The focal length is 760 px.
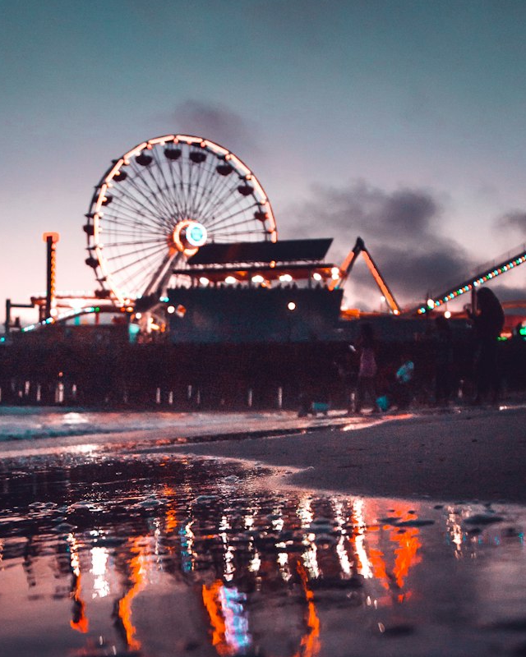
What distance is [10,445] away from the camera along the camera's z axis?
10.3 m

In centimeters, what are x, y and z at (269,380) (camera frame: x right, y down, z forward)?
(32, 277, 3980)

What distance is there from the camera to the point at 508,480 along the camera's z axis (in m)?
4.10

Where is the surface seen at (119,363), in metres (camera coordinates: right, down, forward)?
(-8.53, 2.08, 44.54)

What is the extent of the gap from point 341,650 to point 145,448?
23.0ft

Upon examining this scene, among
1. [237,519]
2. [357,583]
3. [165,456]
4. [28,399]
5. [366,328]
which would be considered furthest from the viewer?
[28,399]

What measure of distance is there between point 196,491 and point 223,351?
3725cm

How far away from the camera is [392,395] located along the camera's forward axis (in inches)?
806

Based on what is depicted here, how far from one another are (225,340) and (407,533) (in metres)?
50.7

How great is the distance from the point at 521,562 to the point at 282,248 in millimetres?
55982

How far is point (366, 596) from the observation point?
6.20 ft

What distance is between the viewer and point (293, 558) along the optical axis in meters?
2.40

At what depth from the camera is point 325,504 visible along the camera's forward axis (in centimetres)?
357

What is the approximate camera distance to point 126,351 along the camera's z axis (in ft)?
146

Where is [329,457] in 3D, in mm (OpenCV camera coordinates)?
(512, 1005, 5820)

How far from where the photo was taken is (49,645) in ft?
5.07

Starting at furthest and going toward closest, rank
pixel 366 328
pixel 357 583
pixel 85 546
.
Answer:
pixel 366 328 > pixel 85 546 > pixel 357 583

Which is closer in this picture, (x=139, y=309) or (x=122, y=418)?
(x=122, y=418)

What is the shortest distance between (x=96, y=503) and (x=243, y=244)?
55425mm

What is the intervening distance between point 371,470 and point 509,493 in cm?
131

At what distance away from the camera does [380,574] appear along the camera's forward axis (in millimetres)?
2134

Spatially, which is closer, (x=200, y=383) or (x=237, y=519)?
(x=237, y=519)

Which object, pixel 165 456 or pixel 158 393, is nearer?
pixel 165 456
